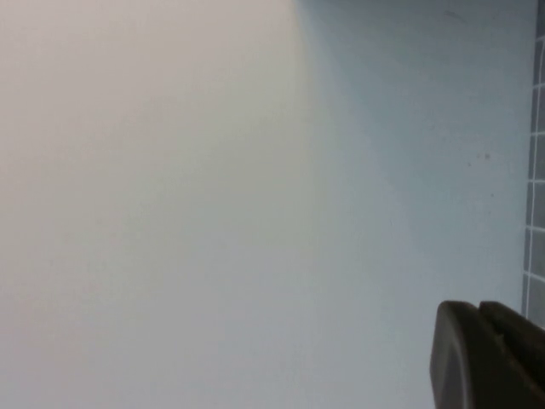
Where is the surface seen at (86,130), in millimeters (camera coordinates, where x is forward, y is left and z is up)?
(501, 177, 78)

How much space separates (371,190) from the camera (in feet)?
1.784

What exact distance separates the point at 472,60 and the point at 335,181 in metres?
0.191

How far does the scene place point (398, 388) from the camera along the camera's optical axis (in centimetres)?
55.7

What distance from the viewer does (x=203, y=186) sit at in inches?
20.54

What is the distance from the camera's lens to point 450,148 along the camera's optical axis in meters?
0.547

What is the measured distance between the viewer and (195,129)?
0.517 metres

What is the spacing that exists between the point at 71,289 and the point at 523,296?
46.4 cm

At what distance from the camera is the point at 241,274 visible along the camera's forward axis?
20.97 inches

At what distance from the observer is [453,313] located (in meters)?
0.105

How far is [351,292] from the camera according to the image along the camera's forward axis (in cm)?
54.8

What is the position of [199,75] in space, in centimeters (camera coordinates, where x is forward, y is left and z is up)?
(51.2, 6.9, 13.5)

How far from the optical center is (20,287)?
51.1cm

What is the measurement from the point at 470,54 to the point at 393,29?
0.278 feet

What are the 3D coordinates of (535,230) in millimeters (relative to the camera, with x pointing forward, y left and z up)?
(525, -269, -19)

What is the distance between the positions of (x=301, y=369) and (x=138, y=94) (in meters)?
0.328

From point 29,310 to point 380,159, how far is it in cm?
38.7

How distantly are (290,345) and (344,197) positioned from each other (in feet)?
0.545
